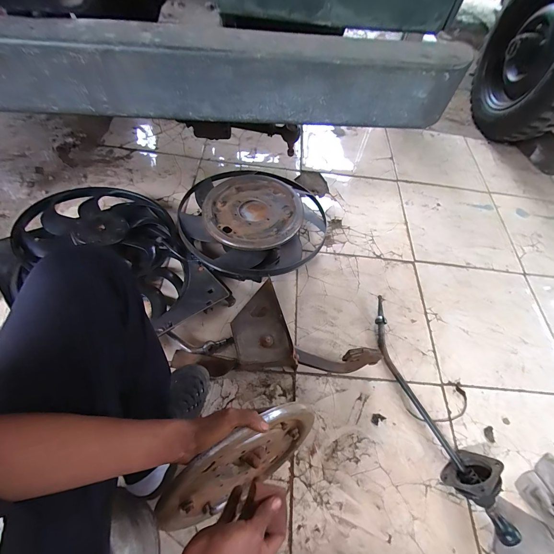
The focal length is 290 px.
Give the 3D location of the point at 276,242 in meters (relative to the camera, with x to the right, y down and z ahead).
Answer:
(-0.002, -0.093, 0.783)

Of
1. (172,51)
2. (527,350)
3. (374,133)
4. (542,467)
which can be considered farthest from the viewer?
(374,133)

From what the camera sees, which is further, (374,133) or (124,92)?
(374,133)

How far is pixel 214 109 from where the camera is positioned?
43.6 cm

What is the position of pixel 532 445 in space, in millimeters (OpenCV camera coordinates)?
(622, 410, 701)

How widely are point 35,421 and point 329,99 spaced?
0.560 metres

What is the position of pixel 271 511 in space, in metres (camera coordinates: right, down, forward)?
(-0.008, 0.308, 0.378)

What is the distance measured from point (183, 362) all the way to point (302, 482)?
14.95 inches

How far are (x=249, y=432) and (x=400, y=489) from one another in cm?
45.4

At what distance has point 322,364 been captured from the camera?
0.704 metres

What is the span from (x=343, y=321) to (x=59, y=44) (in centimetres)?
77.6

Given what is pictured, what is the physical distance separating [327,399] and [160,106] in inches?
27.40

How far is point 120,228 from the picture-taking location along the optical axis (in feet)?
2.451

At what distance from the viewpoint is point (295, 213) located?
83.7 centimetres

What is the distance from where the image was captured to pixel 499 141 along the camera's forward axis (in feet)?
4.036

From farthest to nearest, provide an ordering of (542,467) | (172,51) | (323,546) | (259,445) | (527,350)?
(527,350), (542,467), (323,546), (259,445), (172,51)

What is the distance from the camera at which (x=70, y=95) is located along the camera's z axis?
1.332ft

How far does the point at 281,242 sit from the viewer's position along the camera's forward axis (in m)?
0.784

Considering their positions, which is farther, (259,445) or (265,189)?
(265,189)

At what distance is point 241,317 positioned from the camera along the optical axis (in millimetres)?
733

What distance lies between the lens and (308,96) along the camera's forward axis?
424 mm

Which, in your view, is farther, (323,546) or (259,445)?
(323,546)

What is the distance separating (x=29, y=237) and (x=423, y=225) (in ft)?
3.735
